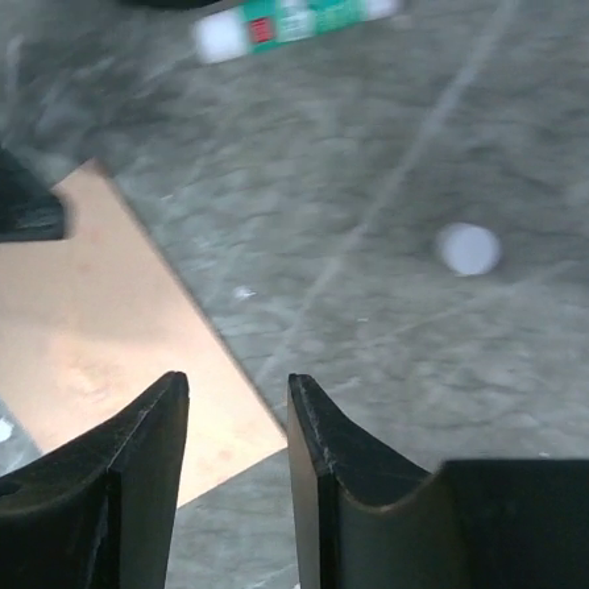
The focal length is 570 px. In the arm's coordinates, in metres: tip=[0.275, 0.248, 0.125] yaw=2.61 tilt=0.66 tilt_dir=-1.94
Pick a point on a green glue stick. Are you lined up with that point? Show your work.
Green glue stick: at (262, 25)
Where the gripper would land, going straight down: (281, 299)
Error right in the picture ~ -0.006 m
Error up in the picture ~ 0.111 m
Picture right, in the arm's axes = (cos(yaw), sin(yaw)) = (cos(2.61), sin(2.61)) = (-0.862, 0.507)
Picture up, in the arm's axes = (-sin(yaw), cos(yaw)) = (-0.507, -0.862)
Move = error right * picture right + error up * picture up = -0.006 * (-0.862, 0.507) + 0.111 * (-0.507, -0.862) = (-0.051, -0.099) m
Goal = tip + move = (0.275, 0.248) + (-0.051, -0.099) = (0.224, 0.149) m
Length of the move = sqrt((-0.051)**2 + (-0.099)**2) = 0.111 m
Lined up (within 0.02 m)? 0.111 >= 0.02, so no
